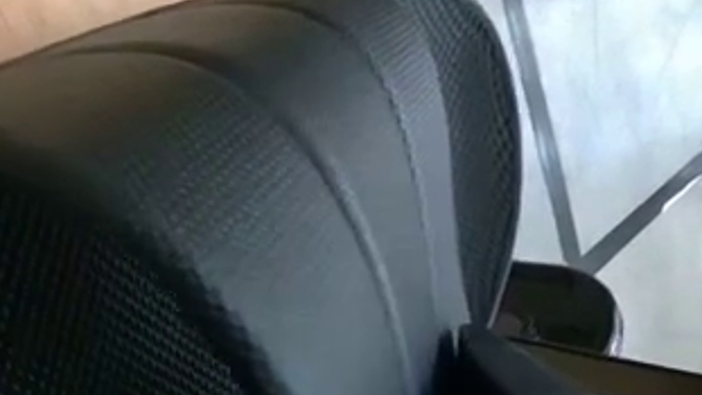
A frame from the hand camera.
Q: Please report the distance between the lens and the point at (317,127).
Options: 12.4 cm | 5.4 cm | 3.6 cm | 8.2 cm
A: 8.2 cm
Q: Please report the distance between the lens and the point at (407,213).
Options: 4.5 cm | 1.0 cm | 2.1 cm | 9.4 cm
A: 9.4 cm
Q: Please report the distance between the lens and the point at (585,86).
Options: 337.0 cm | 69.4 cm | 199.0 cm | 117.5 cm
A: 199.0 cm
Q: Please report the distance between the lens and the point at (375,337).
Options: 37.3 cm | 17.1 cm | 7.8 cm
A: 7.8 cm
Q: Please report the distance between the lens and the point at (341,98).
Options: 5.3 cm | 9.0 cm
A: 9.0 cm
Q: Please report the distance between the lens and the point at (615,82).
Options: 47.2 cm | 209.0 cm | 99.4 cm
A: 209.0 cm
